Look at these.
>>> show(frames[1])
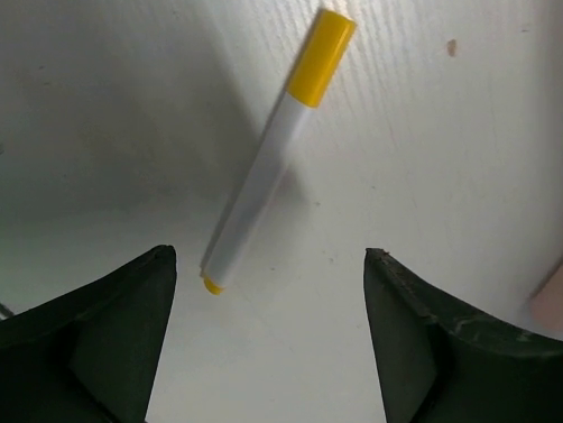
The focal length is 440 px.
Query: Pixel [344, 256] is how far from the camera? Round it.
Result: 0.21 m
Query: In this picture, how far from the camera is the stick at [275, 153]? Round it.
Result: 0.17 m
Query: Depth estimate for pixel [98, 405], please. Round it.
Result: 0.09 m
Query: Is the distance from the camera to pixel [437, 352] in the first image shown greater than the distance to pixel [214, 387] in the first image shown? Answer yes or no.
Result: no
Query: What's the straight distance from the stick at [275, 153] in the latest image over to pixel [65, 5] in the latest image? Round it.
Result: 0.08 m
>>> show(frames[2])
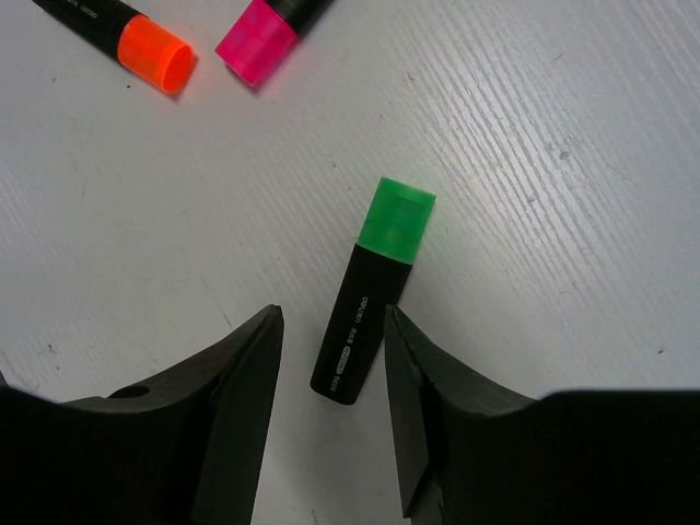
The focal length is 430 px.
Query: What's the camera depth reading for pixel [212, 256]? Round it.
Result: 0.22 m
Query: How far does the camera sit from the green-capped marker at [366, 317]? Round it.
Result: 0.19 m
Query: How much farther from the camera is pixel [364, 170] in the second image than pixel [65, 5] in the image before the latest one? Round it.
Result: 0.07 m
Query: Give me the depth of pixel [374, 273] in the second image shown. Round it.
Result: 0.19 m
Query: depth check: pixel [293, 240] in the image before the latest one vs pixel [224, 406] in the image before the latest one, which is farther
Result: pixel [224, 406] in the image before the latest one
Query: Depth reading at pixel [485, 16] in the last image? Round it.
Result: 0.18 m
